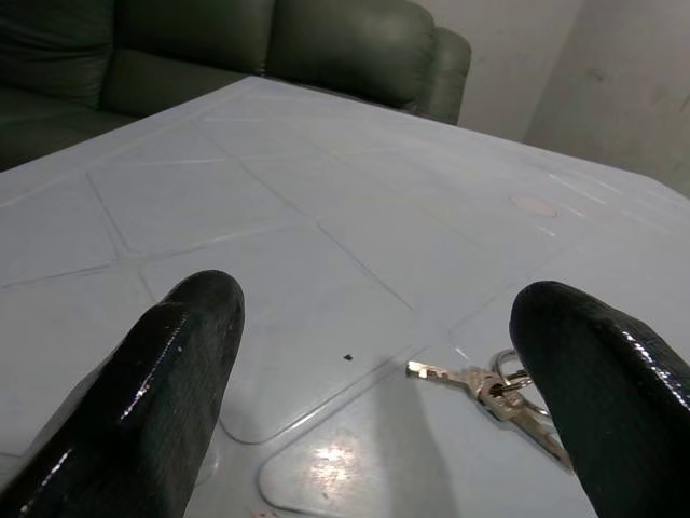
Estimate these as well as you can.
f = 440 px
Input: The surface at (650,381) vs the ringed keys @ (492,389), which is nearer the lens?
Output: The surface at (650,381).
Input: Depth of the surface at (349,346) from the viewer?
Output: 18.4 centimetres.
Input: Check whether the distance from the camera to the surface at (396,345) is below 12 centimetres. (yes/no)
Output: No.
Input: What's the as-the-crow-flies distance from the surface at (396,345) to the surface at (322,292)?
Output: 4.6 centimetres.
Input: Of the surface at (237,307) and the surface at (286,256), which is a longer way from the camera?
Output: The surface at (286,256).
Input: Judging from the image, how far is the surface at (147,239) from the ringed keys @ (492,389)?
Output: 17.7 centimetres.
